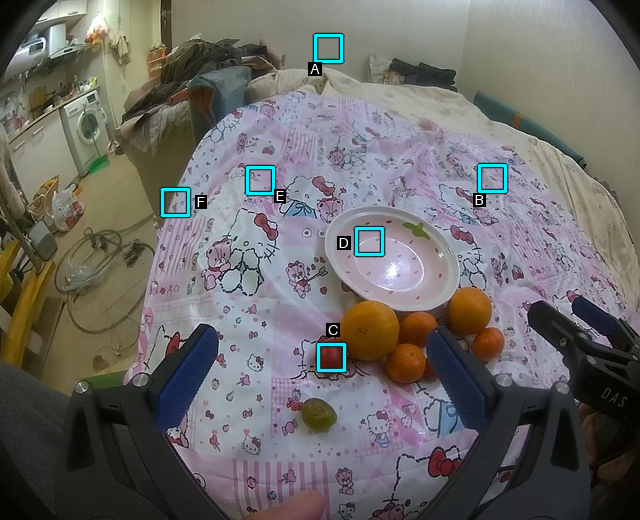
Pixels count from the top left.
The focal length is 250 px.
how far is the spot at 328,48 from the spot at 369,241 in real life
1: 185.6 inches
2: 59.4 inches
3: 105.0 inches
2
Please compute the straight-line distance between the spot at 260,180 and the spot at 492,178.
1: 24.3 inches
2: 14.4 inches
1
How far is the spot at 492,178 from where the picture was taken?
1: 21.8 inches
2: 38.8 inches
1
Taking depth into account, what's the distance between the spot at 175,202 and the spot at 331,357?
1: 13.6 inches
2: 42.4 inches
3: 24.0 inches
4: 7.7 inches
1
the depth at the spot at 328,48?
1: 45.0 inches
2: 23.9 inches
1
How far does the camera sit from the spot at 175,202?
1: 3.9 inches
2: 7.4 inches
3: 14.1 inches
3
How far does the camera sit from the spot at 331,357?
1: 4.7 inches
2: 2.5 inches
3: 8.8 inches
3
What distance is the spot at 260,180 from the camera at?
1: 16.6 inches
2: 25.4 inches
1
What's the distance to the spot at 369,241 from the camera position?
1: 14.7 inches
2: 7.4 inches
1
